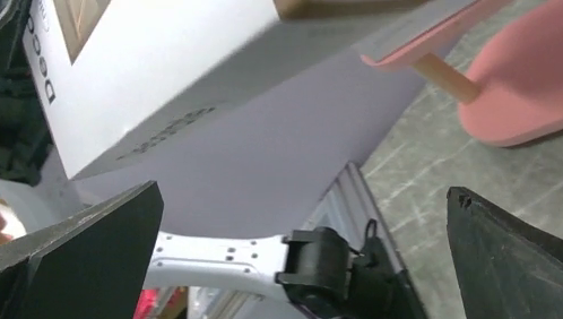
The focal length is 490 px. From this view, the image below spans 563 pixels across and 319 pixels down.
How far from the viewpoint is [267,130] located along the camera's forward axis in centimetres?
83.3

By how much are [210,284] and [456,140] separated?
1.187 feet

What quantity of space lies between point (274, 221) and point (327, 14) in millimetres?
836

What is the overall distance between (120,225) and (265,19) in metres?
0.063

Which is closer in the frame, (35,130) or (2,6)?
(2,6)

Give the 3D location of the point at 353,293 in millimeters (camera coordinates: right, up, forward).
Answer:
(84, -155, 573)

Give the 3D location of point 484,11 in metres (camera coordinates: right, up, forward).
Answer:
(0.165, 0.120, 0.381)

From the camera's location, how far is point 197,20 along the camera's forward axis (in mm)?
118

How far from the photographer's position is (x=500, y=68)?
0.577m

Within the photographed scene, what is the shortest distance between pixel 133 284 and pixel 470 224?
0.293 ft

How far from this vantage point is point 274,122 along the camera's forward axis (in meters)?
0.825

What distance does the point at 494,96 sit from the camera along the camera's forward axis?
0.562 metres

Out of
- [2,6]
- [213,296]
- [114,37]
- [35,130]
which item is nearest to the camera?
[114,37]

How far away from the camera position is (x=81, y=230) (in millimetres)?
107

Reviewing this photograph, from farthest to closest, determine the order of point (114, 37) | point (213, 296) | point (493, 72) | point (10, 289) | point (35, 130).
1. point (213, 296)
2. point (493, 72)
3. point (35, 130)
4. point (114, 37)
5. point (10, 289)

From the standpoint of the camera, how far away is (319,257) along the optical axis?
1.802 ft

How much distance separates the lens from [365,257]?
0.677m

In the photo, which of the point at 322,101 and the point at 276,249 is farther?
the point at 322,101

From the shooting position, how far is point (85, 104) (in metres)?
0.207

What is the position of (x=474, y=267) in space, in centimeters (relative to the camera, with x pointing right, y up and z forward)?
(4.8, -2.7, 12.0)

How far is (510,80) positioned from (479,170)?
0.112 m

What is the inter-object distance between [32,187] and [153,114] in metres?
0.355

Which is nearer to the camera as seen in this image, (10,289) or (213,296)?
(10,289)
